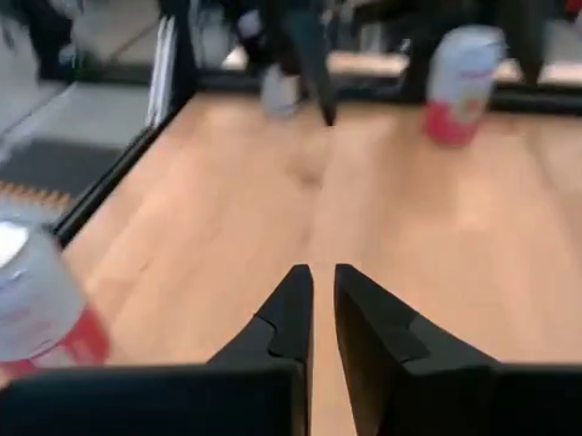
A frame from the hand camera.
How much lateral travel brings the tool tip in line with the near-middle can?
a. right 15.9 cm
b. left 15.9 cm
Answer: b
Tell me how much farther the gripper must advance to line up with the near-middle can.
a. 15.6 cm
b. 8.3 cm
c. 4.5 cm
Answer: b
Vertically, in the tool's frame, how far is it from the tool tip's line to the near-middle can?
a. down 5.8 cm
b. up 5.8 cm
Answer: a
